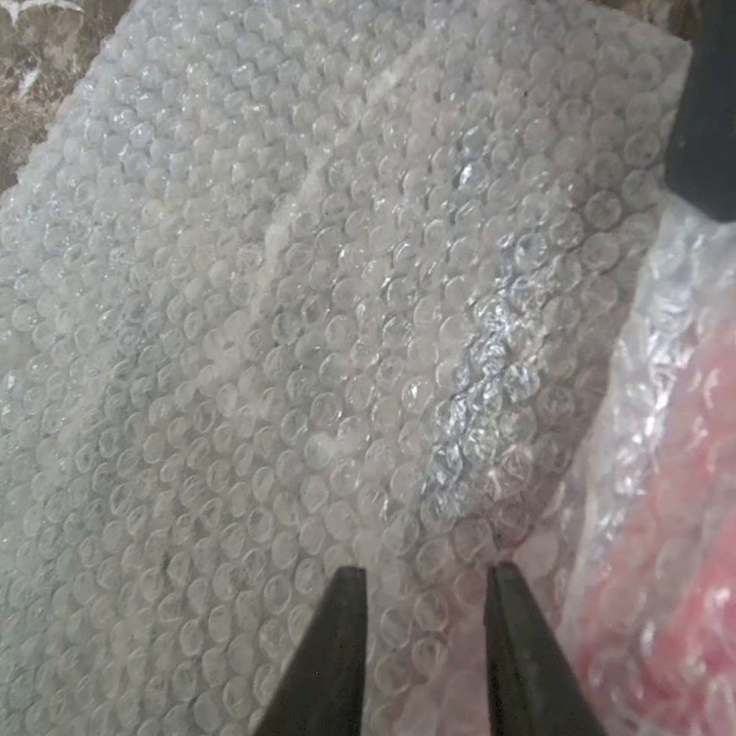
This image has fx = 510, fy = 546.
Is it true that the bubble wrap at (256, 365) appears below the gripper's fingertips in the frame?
No.
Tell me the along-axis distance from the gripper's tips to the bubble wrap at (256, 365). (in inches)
3.1
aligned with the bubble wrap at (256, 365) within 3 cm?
No.
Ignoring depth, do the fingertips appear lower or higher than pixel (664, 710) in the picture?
Higher.
